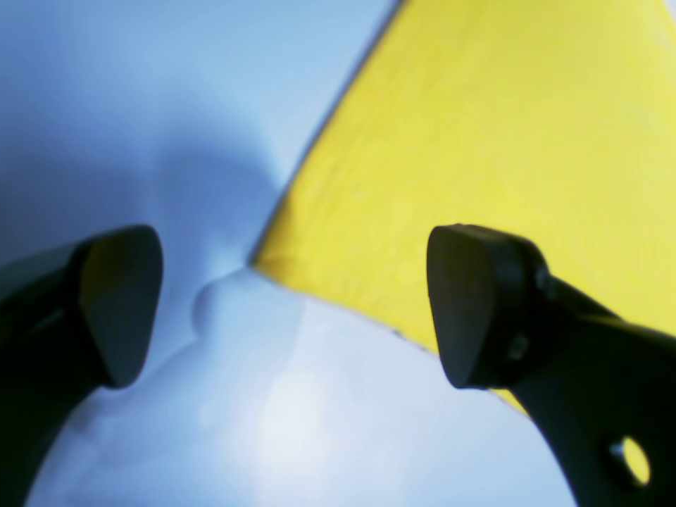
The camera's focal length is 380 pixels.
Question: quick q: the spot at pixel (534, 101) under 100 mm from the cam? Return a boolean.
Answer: false

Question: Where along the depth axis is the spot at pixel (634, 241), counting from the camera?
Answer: around 322 mm

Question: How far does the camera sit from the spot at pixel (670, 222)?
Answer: around 365 mm

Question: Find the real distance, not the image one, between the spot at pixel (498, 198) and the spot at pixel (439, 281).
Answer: around 158 mm

